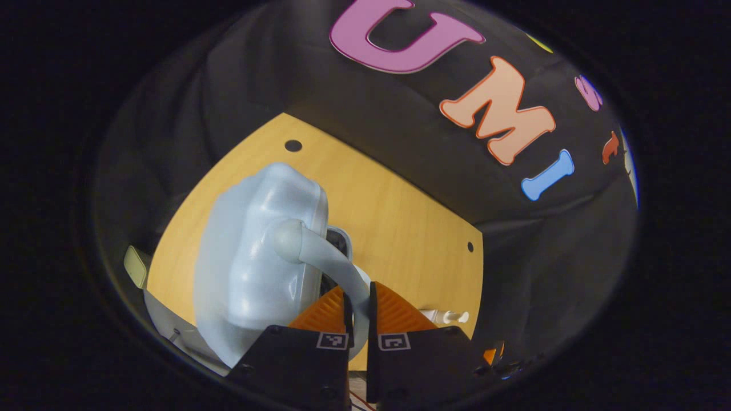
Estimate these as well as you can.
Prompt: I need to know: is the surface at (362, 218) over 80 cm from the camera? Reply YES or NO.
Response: NO

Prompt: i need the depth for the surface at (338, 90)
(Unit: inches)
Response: Approximately 16.5 in

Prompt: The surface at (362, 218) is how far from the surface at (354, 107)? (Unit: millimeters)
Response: Approximately 378 mm

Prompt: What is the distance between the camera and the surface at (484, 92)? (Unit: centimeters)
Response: Approximately 29.2 cm

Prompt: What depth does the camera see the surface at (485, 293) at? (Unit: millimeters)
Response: Approximately 678 mm

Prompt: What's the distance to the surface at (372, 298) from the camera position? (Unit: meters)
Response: Approximately 0.113 m

